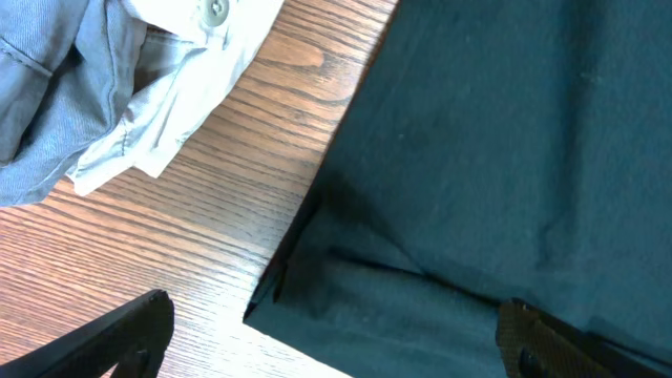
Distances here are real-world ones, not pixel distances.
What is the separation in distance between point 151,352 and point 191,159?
136mm

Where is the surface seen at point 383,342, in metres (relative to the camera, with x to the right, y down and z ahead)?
(0.032, 0.105, 0.233)

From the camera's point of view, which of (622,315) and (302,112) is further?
(622,315)

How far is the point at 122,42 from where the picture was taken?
0.412 ft

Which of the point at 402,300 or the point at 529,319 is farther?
the point at 402,300

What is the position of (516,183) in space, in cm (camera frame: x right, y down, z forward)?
(10.7, -0.4, 20.3)

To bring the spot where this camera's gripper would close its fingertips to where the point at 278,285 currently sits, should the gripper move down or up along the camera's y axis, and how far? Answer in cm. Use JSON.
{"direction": "down", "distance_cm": 2.8}

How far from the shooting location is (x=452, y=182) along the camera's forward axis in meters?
0.203

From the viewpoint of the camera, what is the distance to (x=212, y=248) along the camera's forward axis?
0.217 m

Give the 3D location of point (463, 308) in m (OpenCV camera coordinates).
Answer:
(0.084, 0.078, 0.225)

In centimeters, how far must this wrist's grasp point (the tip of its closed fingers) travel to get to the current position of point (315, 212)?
11.6

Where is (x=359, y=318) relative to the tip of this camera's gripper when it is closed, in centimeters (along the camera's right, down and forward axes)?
(1.6, 5.2, 13.2)

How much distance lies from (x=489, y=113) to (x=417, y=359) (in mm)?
170

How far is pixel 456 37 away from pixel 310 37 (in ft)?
0.258

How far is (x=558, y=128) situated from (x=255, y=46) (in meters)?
0.173

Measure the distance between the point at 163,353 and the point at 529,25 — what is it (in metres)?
0.219

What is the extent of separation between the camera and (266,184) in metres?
0.205

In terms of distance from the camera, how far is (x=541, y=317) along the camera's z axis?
3.07 inches

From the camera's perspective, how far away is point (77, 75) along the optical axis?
13.3cm

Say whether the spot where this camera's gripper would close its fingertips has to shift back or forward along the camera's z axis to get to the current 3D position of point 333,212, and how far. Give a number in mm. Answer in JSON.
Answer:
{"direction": "forward", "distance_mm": 113}

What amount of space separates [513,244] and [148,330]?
0.205m

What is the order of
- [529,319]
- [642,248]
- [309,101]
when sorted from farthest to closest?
[642,248] → [309,101] → [529,319]

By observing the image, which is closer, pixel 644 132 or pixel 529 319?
pixel 529 319

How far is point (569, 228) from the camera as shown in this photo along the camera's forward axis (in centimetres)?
21.1

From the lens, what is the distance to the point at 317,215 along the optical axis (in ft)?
0.686

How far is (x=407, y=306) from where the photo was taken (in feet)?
0.738

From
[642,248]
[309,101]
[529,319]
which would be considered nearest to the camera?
[529,319]
